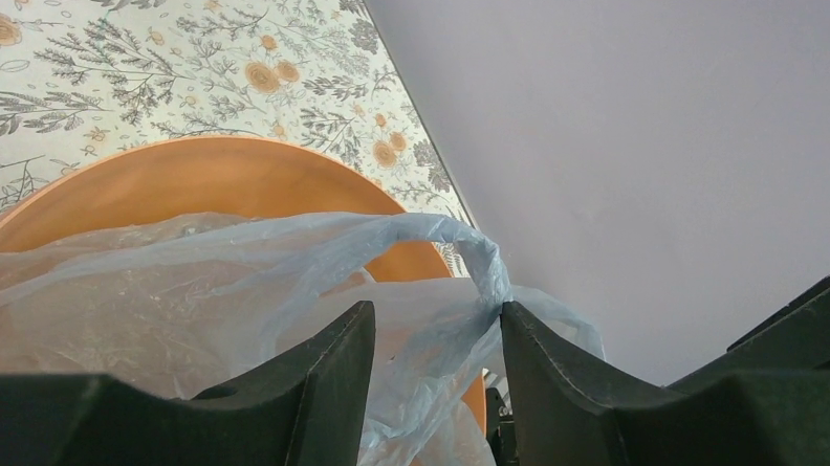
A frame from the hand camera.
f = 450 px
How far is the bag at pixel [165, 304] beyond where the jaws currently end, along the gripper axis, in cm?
Looks like 2.6 cm.
